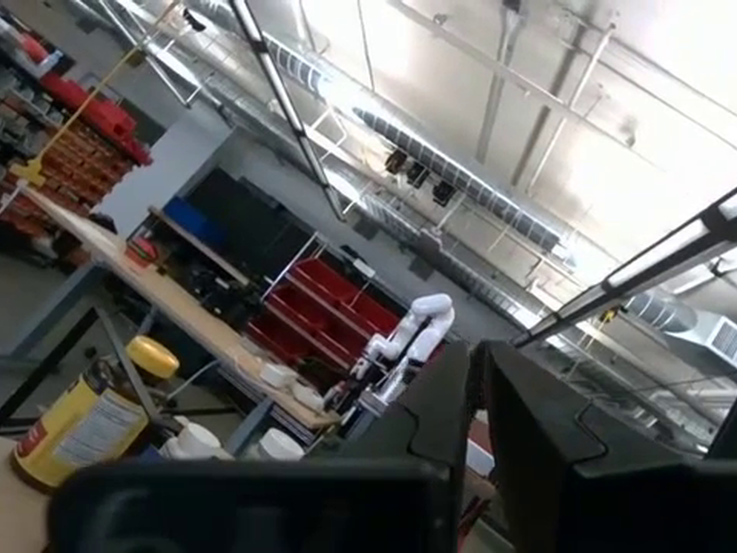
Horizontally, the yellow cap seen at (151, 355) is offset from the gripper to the left.
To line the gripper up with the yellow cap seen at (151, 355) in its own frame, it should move 27.6 cm to the left and 16.6 cm down.
